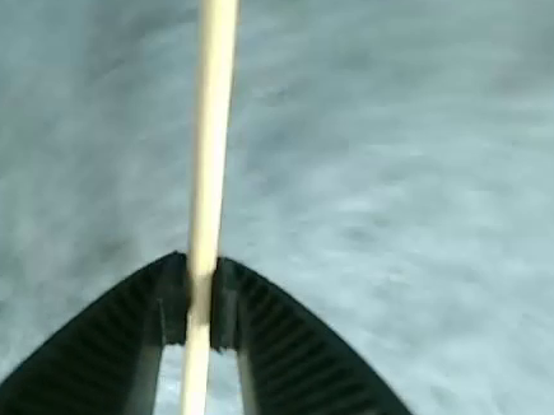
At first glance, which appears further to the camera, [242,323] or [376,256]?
[376,256]

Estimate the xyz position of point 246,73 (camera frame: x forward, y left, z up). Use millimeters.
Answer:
(124, 7, 30)

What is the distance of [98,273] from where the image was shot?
149 millimetres

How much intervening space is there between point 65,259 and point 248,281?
0.177ft

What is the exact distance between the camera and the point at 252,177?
0.14 meters

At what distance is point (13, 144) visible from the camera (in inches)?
5.08

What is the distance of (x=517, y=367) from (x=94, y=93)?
0.15 metres

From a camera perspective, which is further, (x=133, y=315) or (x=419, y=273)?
(x=419, y=273)

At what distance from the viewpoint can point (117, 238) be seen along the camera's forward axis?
0.14m

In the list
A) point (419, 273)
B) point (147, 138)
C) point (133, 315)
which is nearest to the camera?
point (133, 315)

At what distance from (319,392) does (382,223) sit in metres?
0.07

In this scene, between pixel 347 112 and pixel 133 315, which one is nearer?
pixel 133 315

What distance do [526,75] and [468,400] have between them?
4.22 inches

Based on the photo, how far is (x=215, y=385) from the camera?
17.4 cm

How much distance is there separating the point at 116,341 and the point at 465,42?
9.4 centimetres

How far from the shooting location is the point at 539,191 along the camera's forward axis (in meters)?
0.15

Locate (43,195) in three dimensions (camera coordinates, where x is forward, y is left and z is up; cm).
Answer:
(13.5, 5.6, 0.3)

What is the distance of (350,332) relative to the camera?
169 millimetres

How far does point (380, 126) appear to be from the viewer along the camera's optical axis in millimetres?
135

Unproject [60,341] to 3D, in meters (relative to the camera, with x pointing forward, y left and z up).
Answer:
(0.097, 0.037, -0.023)

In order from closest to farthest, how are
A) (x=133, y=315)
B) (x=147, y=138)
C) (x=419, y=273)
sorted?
(x=133, y=315) < (x=147, y=138) < (x=419, y=273)

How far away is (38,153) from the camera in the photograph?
5.15 inches

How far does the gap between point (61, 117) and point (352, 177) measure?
0.230 ft
